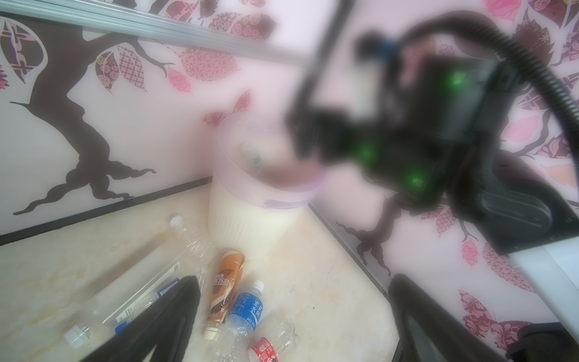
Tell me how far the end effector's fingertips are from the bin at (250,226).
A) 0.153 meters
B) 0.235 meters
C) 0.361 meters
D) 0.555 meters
C

